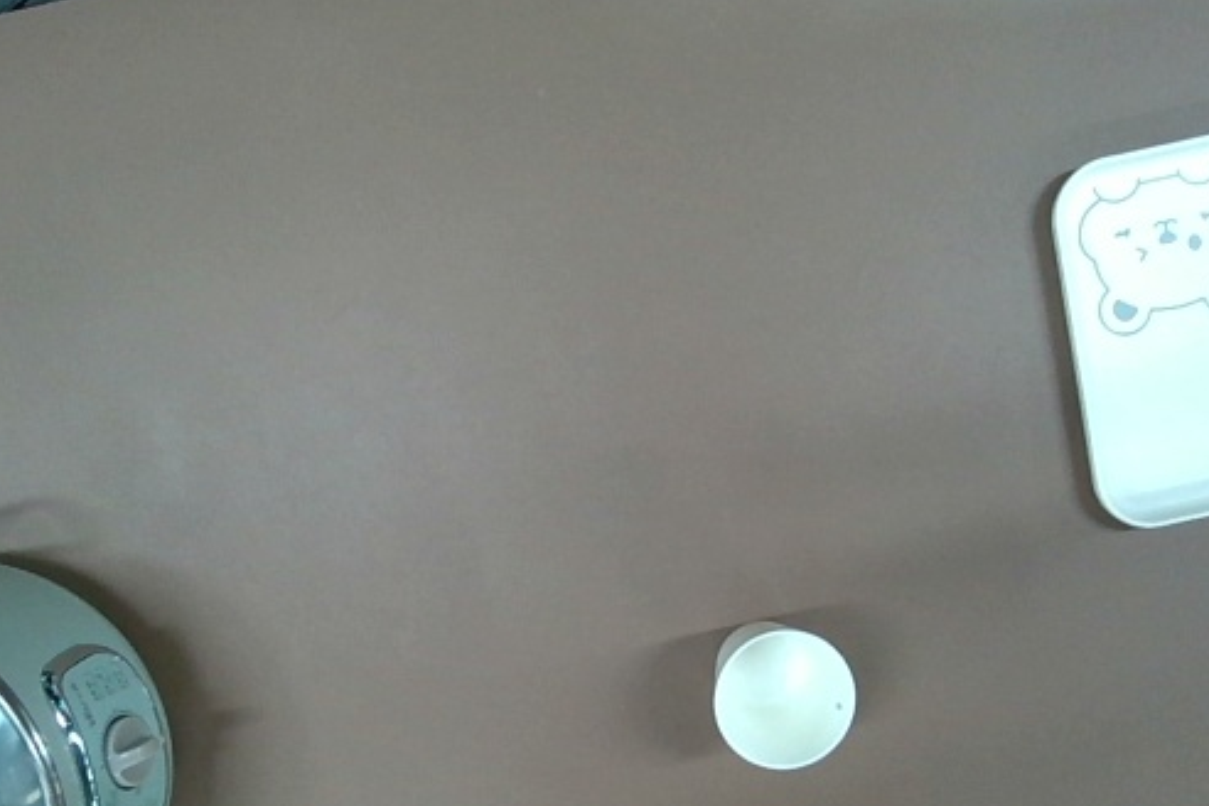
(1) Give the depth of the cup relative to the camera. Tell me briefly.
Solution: Its depth is about 0.520 m.
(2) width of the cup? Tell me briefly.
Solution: roughly 0.077 m
